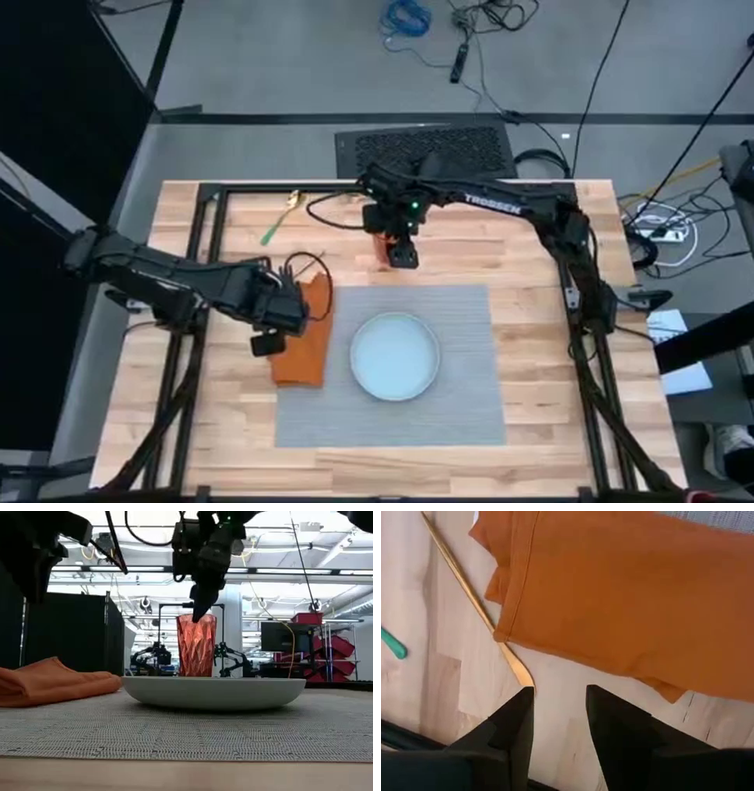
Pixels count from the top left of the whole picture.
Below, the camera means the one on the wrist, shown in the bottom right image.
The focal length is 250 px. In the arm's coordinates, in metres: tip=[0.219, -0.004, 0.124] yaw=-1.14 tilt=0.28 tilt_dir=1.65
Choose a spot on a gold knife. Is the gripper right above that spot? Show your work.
Gold knife: pixel (477, 603)
Where the gripper would land: (584, 644)
Gap right in the picture ~ -0.109 m
Gap up in the picture ~ 0.033 m
Picture right, in the arm's axes = (cos(yaw), sin(yaw)) = (cos(-1.14), sin(-1.14)) = (0.418, -0.909)
Picture up, in the arm's axes = (-sin(yaw), cos(yaw)) = (0.909, 0.418)
Move = gap right * picture right + gap up * picture up = -0.109 * (0.418, -0.909) + 0.033 * (0.909, 0.418) = (-0.016, 0.113) m
Target = tip + move = (0.219, -0.004) + (-0.016, 0.113) = (0.203, 0.109) m
Distance to move = sqrt((-0.016)**2 + 0.113**2) = 0.114 m
Lined up (within 0.02 m)? 0.114 >= 0.02, so no
